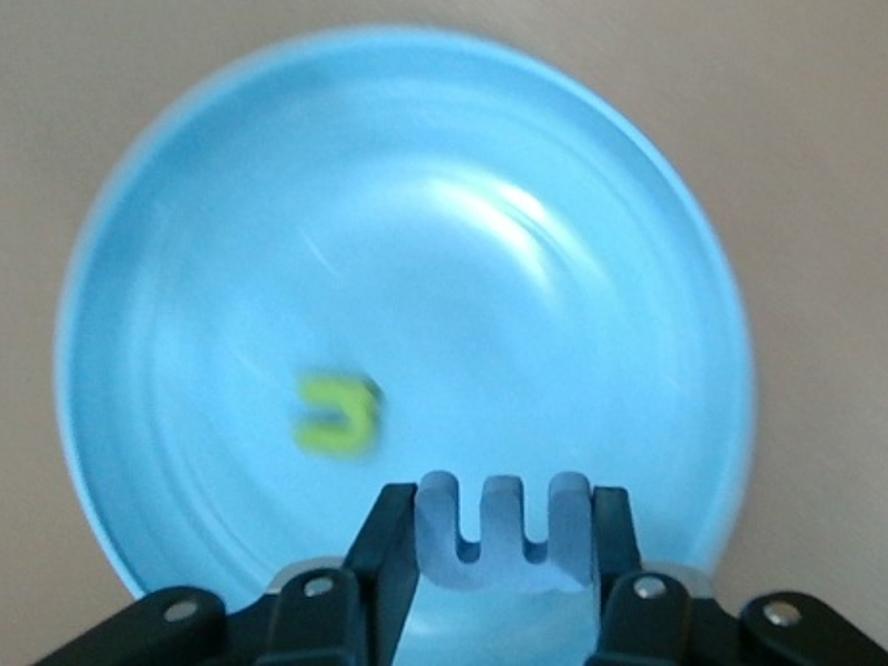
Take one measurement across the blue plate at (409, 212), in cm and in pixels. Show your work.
Actual size ≈ 19.5 cm
Edge pixels: (58, 337), (732, 282)
Size in the image = √((732 − 58)² + (337 − 282)²) = 676 px
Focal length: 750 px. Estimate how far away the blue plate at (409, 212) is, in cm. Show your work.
Depth = focal length × actual size / size in the image = 750 × 19.5 / 676 = 21.6 cm
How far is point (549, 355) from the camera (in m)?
0.223
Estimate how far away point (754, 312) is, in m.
0.225
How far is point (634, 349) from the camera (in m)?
0.216
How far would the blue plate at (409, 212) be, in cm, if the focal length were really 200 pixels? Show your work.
Depth = focal length × actual size / size in the image = 200 × 19.5 / 676 = 5.8 cm
